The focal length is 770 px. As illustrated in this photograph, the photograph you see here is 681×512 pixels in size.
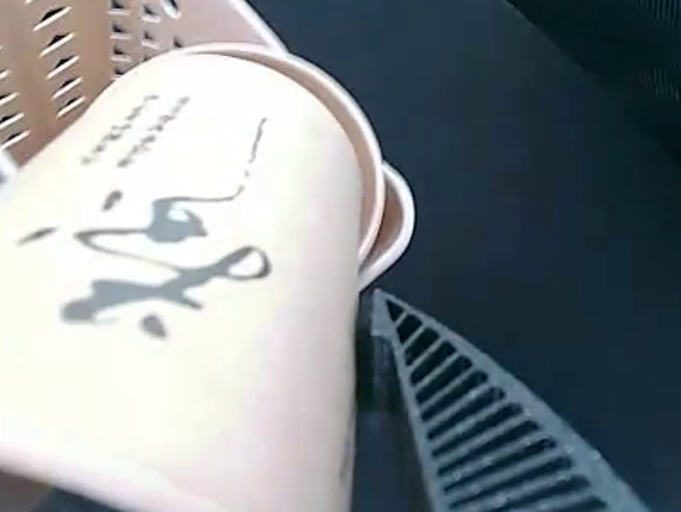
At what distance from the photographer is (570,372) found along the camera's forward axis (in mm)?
371

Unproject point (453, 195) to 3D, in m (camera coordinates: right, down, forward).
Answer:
(0.056, -0.030, 0.380)

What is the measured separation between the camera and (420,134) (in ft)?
1.263

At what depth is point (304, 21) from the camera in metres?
0.388

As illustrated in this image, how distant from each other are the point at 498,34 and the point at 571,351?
17.4 cm

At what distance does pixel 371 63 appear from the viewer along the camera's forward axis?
38.9 cm

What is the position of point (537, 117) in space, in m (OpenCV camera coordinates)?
(0.106, -0.074, 0.402)

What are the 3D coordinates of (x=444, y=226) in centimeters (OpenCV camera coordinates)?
(5.1, -1.4, 37.5)

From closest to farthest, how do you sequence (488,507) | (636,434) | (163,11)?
(488,507) < (163,11) < (636,434)

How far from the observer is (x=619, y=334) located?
381mm

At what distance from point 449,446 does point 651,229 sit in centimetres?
34.0

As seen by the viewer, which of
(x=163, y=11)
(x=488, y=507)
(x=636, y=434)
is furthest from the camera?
(x=636, y=434)

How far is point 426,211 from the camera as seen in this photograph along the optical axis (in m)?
0.375

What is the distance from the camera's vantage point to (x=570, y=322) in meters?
0.377

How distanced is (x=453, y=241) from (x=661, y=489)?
15.4 centimetres

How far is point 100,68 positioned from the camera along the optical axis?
0.297 m

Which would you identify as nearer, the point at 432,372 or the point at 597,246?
the point at 432,372

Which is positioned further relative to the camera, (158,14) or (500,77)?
(500,77)

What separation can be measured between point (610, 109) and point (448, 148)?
0.102m

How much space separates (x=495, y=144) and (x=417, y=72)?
56mm

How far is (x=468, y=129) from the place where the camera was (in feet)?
1.285

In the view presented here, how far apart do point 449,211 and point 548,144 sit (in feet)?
0.232
